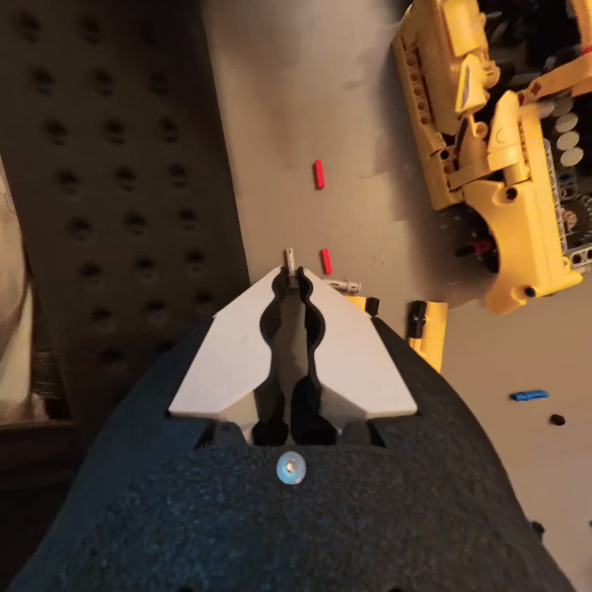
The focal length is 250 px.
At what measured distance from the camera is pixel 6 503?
11.7 centimetres

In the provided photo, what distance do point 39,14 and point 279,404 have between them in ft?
0.728

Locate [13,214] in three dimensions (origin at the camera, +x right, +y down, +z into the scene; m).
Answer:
(-0.145, -0.042, 0.127)

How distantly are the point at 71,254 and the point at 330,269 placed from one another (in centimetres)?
13.2

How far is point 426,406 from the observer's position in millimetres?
65

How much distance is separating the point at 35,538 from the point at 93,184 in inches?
7.02

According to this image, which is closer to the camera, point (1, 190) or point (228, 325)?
point (228, 325)

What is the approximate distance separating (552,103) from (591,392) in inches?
7.86

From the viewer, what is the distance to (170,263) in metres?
0.127

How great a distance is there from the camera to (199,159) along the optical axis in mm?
127

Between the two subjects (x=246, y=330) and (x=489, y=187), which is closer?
(x=246, y=330)

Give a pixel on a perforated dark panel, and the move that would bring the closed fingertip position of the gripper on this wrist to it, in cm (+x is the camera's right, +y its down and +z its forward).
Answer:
(112, 160), offset (-8.6, -4.9, -3.5)

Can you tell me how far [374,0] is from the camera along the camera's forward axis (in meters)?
0.143

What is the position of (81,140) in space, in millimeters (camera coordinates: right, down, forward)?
(-99, -72, 115)

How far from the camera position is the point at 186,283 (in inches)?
5.08

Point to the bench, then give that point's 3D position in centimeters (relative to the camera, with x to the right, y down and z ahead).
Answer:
(288, 80), at (-0.4, -12.4, 14.3)

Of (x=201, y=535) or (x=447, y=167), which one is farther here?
(x=447, y=167)

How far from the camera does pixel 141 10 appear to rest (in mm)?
115

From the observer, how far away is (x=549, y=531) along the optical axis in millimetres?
190
